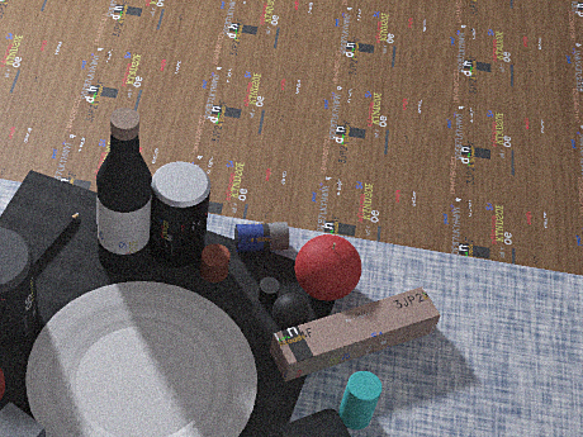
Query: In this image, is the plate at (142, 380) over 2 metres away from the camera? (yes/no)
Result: No.
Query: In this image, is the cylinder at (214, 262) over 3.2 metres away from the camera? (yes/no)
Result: No.
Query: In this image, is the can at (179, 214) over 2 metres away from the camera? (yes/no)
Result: No.
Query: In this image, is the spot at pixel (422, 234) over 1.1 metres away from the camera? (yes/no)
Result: Yes.
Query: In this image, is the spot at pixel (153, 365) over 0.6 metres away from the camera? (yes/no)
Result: Yes.
